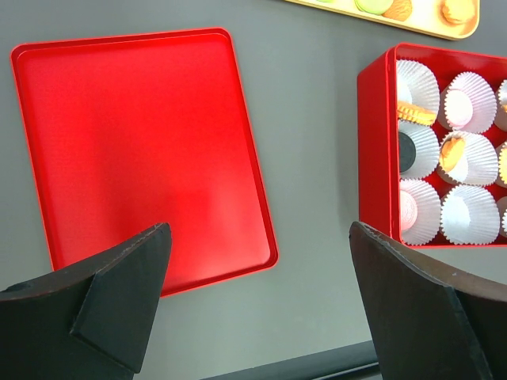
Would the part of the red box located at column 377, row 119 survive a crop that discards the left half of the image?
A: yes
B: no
A
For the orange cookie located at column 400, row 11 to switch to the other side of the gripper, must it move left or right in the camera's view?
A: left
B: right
A
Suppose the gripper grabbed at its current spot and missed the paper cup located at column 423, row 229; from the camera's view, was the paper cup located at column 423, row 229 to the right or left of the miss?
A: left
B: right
B
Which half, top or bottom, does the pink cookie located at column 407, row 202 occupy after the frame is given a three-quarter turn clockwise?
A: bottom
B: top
B
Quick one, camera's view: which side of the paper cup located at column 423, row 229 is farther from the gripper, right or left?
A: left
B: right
B
